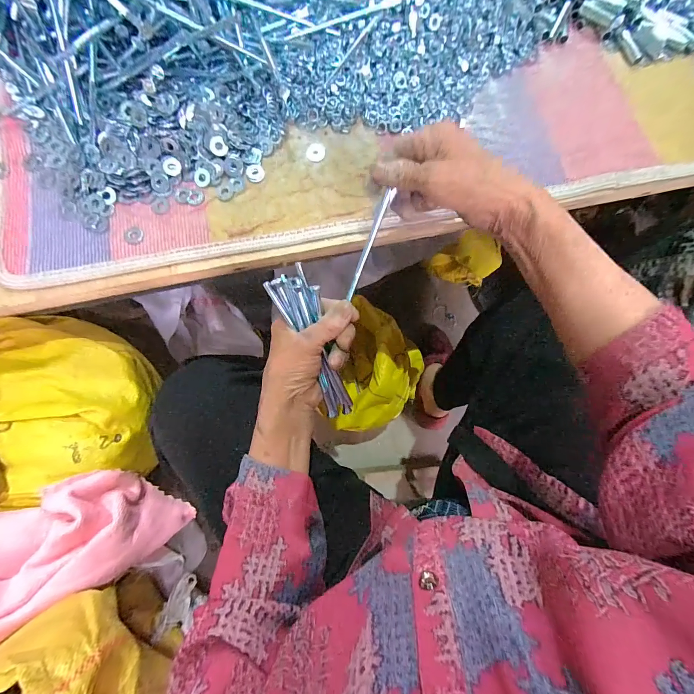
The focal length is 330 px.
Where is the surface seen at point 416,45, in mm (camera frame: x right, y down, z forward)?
(79, -341, 377)

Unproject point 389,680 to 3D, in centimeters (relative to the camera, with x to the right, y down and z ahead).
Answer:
(2.6, 20.2, 20.2)

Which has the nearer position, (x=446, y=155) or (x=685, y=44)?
(x=446, y=155)

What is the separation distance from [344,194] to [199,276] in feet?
0.58

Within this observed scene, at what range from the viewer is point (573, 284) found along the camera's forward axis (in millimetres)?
255

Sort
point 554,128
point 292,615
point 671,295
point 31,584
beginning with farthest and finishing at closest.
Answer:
point 671,295 > point 554,128 > point 31,584 > point 292,615

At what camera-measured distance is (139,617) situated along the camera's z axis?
425mm

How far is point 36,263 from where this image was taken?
347mm

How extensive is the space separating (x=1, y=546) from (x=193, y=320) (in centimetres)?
36.7

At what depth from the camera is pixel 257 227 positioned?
1.151 feet

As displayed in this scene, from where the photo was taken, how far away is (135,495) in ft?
1.36

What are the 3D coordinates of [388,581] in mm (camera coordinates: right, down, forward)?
(33, 186, 264)

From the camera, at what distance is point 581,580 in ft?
0.59

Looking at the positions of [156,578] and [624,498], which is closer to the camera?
[624,498]

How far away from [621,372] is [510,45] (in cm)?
41.2

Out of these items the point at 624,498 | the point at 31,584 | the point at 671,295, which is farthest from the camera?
the point at 671,295

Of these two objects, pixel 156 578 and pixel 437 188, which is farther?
pixel 156 578

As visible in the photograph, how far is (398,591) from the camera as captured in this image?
0.26 m

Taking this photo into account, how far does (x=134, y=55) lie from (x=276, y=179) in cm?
19.8

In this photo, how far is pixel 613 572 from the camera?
0.17m

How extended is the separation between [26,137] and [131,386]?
1.010 ft

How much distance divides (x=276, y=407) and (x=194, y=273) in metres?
0.17

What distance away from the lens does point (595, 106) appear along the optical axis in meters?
0.39
